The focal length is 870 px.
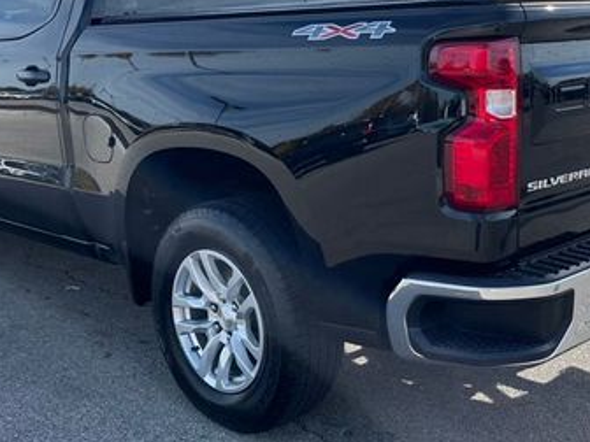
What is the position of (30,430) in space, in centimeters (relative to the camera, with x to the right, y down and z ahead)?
(-100, 79, 336)

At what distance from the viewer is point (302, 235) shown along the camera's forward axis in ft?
9.69

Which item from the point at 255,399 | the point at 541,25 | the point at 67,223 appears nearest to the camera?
the point at 541,25

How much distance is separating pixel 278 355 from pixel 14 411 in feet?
3.92

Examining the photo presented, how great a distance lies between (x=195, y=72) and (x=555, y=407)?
1.90m

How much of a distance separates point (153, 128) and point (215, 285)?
64 cm

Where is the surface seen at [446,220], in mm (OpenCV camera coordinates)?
(443, -4, 2526)

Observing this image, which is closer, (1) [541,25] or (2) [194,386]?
(1) [541,25]

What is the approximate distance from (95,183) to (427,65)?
1.78m

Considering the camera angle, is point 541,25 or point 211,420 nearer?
point 541,25

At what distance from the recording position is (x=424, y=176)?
2553mm

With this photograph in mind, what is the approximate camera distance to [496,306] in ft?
8.35

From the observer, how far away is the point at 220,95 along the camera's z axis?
10.0 feet

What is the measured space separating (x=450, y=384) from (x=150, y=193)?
4.88 feet

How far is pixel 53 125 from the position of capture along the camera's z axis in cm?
384

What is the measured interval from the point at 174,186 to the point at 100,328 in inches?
44.7

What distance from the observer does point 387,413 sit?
3431mm

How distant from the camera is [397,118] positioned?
256 cm

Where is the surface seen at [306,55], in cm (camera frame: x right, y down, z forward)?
(4, -54, 278)

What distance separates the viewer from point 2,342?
13.8ft

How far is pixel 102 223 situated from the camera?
3.77 m

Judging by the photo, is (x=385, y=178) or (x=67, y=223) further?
(x=67, y=223)

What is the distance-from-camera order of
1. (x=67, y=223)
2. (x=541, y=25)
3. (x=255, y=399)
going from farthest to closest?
(x=67, y=223) > (x=255, y=399) > (x=541, y=25)
